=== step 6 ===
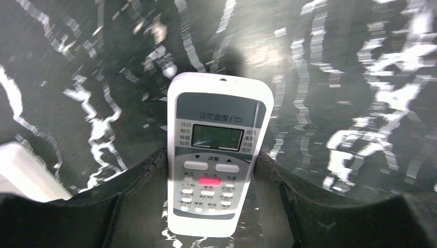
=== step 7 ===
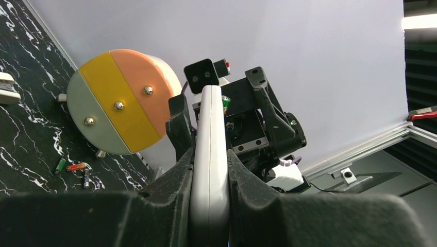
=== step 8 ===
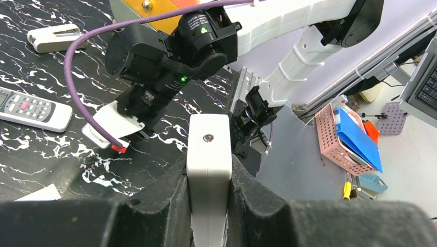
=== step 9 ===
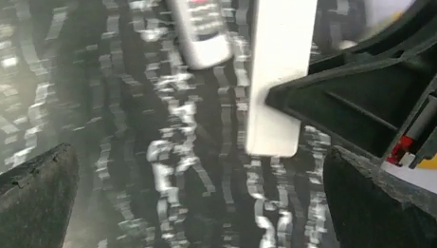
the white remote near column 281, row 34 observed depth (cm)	25
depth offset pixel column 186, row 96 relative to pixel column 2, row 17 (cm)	13
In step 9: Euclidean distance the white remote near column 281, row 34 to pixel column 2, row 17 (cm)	20
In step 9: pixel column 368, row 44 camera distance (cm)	27
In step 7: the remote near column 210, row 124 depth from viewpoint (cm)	13
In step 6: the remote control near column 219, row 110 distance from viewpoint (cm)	11
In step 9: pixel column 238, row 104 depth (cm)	47
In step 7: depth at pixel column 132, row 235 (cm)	4
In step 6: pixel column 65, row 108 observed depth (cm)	14
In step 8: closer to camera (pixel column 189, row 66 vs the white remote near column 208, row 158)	white remote near column 208, row 158
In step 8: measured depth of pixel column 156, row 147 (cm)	50
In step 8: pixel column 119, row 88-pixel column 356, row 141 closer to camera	pixel column 119, row 88
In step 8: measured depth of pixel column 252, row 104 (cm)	59
